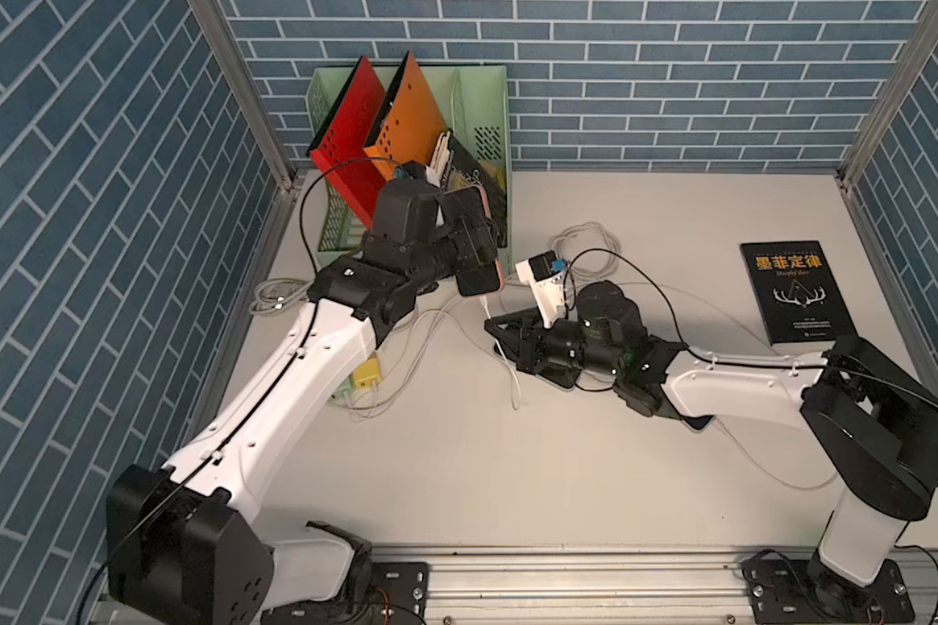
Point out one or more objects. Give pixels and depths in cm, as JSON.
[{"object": "black book with deer", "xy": [800, 271], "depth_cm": 106.2}]
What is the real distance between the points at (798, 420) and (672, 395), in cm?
14.6
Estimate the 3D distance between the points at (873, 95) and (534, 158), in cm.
66.8
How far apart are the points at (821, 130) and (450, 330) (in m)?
0.830
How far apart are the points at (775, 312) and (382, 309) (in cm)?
72.9
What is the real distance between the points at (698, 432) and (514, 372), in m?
0.295
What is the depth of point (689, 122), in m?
1.179
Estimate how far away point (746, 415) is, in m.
0.584
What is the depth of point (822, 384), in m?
0.510
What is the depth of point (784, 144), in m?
1.218
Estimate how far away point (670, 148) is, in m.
1.226
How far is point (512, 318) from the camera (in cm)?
77.9
